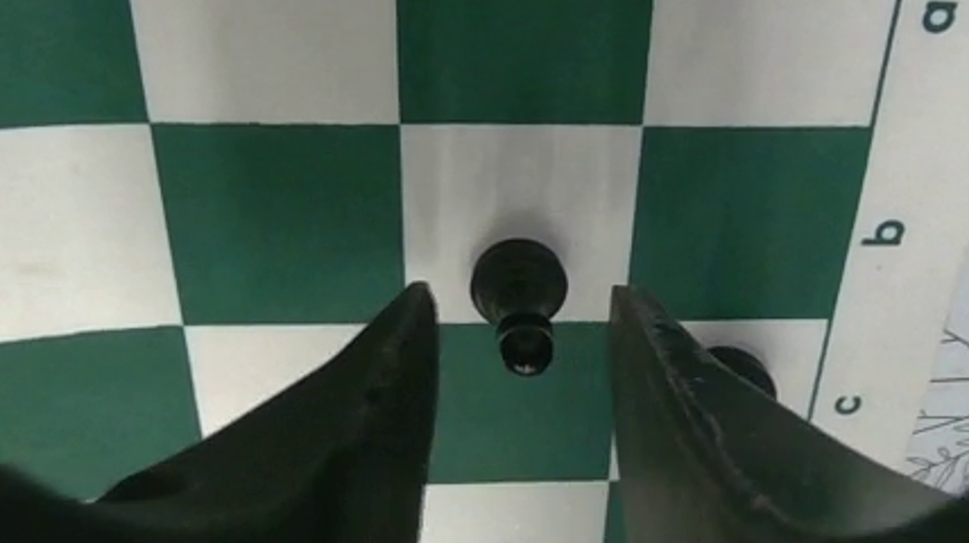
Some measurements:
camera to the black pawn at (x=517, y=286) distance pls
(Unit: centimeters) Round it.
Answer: 16 cm.
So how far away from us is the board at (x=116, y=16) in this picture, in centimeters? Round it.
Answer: 14 cm.
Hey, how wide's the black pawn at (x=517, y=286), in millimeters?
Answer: 14 mm.
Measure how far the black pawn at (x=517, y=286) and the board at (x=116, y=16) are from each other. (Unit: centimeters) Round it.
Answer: 7 cm.
